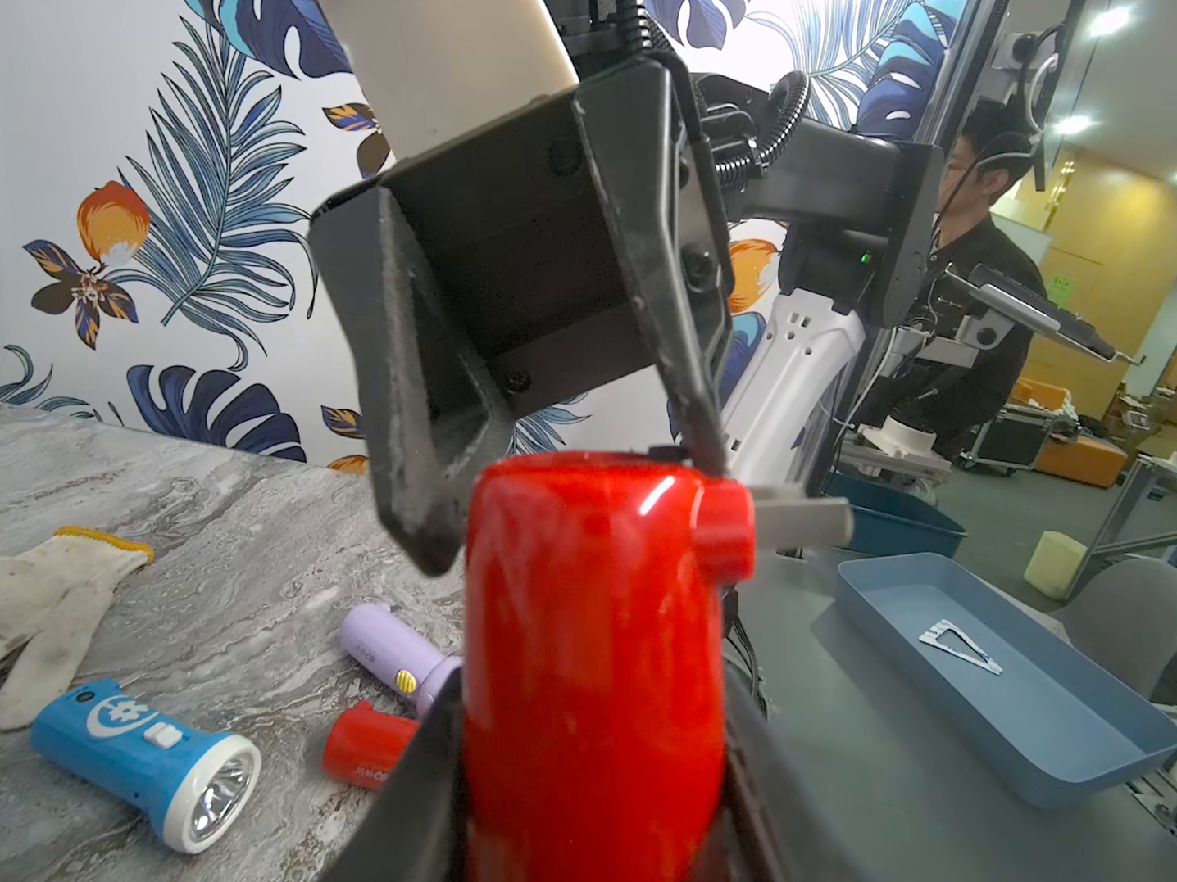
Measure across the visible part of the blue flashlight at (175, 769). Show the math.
Physical span ≈ 11.5 cm
Edges: (68, 692), (237, 813)
Span in pixels = √((237 − 68)² + (813 − 692)²) = 208 px
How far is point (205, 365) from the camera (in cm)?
67.5
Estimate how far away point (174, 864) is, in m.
0.275
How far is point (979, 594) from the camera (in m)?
0.664
